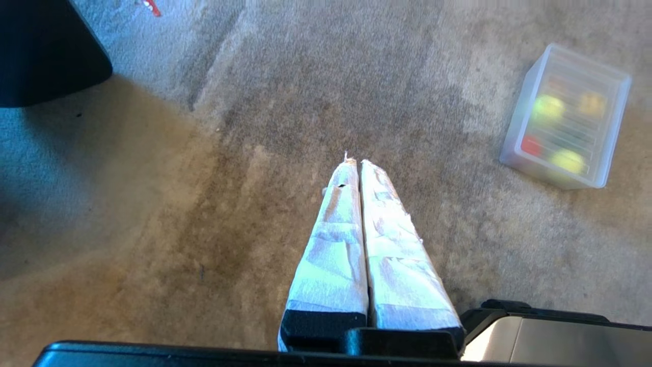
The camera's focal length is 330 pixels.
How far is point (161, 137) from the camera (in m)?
0.675
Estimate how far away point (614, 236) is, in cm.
67.4
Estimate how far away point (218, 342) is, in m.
0.596
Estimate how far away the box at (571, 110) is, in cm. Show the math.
Physical size ≈ 27.5 cm
Endpoints: (548, 181), (589, 58)
Size in pixels = √((589 - 548)² + (181 - 58)²) = 130 px
Distance = focal length × physical size / size in pixels = 330 × 27.5 / 130 = 69.8 cm
